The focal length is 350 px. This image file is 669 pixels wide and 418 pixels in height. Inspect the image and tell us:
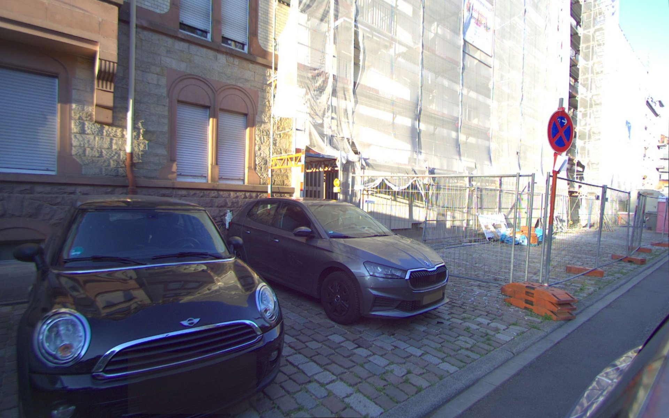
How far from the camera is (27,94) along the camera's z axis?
21.2 feet

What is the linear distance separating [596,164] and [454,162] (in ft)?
42.6

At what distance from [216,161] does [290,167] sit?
85.4 inches

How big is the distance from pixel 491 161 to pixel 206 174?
37.3ft

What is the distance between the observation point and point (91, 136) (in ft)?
22.7

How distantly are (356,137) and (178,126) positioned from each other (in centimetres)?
555

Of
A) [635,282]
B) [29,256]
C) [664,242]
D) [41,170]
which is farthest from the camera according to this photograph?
[664,242]

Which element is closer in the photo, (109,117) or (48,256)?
(48,256)

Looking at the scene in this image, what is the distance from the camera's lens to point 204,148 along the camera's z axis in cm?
861

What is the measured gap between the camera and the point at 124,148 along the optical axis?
7299mm

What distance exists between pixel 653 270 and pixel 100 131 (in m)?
13.0

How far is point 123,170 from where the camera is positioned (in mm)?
7298

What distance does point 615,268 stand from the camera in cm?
845

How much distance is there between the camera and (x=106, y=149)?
711cm

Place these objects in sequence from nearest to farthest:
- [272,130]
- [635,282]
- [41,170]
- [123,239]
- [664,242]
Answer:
[123,239] → [41,170] → [635,282] → [272,130] → [664,242]

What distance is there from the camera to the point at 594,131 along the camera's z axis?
2444 centimetres

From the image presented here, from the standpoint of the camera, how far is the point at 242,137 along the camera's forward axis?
9.25 meters

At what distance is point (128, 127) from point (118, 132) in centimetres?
22

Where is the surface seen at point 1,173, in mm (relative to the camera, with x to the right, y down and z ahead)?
(-5686, -528, 5981)

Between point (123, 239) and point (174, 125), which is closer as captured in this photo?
point (123, 239)

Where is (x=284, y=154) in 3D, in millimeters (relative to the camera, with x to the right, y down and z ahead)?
(-1152, -1219, 8688)

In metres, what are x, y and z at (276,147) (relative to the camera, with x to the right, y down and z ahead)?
(-1.50, -1.54, 9.70)

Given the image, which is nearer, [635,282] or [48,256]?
[48,256]
